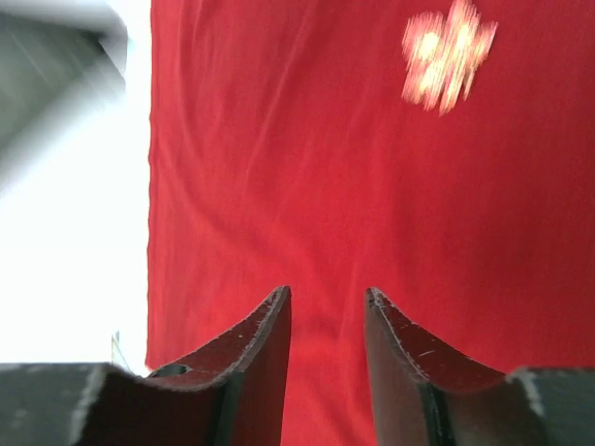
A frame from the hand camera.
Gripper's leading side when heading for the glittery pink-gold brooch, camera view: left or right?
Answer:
right
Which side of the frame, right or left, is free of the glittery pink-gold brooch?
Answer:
left
